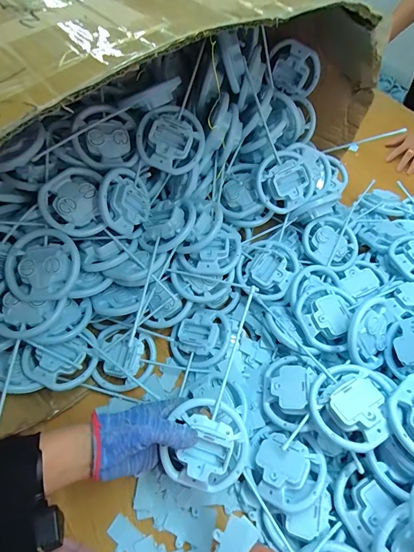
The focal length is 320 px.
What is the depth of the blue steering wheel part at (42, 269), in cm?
43.3
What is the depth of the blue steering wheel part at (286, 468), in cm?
40.6
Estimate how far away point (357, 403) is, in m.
0.38
